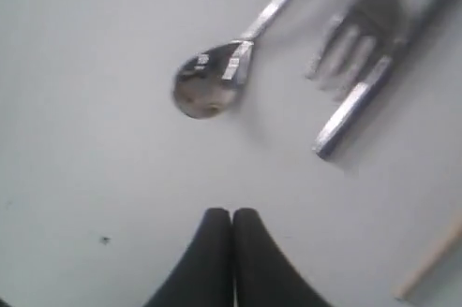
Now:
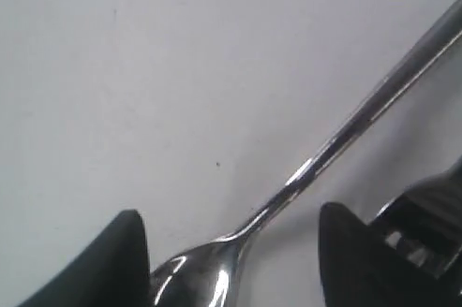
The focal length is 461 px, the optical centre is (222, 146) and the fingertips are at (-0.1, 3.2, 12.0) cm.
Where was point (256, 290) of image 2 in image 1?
[261, 85]
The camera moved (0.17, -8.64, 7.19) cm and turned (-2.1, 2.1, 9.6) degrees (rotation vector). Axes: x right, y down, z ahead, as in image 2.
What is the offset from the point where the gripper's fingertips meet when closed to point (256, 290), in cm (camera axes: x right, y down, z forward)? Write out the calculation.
In image 1: (261, 85)
Lens distortion: small
Without the rotation = (261, 85) rotated by (2.1, -2.1, -9.6) degrees = (232, 64)
Disparity in y = 64 - 290 = -226 px
Pixels from centre = 64 - 146 = -82 px
Depth = (focal length × move down - pixels from centre × move ahead) / disparity = (461 × (-8.64) - (-82) × 7.19) / (-226) = (-3983.04 - (-589.58)) / (-226) = -3393.46 / (-226) = 15.0 cm
Right of the camera = (x - centre x) × depth / focal length = (256 - 222) × 15.0 / 461 = 1.1 cm
Down from the camera = (y - centre y) × depth / focal length = (290 - 146) × 15.0 / 461 = 4.7 cm
Offset = (right, down, depth) - fingertips = (1.1, 4.7, 15.0) - (-0.1, 3.2, 12.0) = (1.2, 1.5, 3.0) cm
Would the fingertips close on that exact spot? no
